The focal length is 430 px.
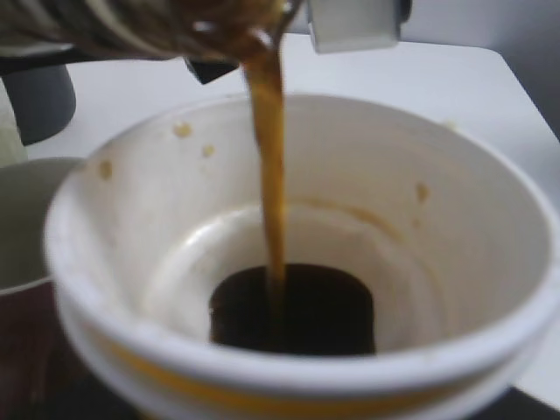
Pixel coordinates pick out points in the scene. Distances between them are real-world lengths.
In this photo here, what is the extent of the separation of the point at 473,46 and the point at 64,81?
50.1cm

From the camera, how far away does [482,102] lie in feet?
1.462

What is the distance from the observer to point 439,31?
0.581 metres

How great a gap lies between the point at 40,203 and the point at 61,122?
0.202m

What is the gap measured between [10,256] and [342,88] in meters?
0.357

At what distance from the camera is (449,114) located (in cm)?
42.5

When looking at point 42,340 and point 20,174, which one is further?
point 20,174

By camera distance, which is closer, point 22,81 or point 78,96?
point 22,81

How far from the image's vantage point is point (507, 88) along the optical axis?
1.557 feet

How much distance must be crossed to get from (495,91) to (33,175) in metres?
0.453

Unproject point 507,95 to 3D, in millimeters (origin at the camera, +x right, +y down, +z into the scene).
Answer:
(242, -106, 461)

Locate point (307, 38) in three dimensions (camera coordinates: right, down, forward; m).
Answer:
(0.037, -0.209, 0.576)

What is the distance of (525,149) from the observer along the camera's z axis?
1.249ft

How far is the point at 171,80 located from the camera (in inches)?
17.88

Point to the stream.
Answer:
[272,175]

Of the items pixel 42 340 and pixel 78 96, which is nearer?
pixel 42 340

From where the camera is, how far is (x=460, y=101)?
44.7 centimetres

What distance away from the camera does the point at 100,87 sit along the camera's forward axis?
1.422 ft

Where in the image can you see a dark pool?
(297, 311)
